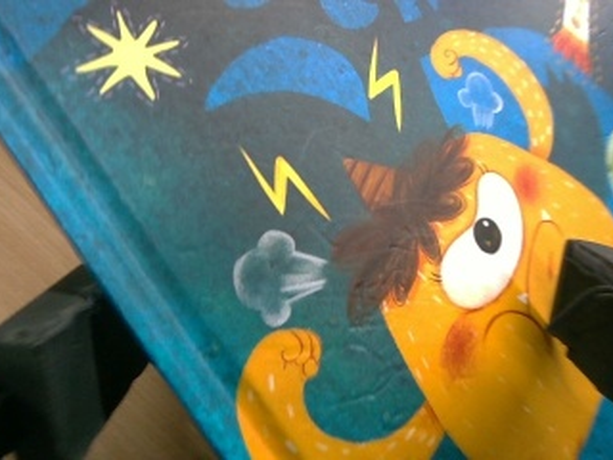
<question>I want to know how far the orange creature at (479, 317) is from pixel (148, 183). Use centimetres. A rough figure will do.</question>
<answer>My estimate is 6 centimetres.</answer>
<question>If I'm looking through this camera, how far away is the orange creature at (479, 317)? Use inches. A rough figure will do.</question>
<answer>Roughly 3 inches from the viewpoint.</answer>
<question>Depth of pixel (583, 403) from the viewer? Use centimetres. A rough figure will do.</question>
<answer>Pixel (583, 403) sits about 8 centimetres away.</answer>
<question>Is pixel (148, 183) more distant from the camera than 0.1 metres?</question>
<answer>No.</answer>
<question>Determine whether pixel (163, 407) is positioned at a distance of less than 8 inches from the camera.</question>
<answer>Yes.</answer>
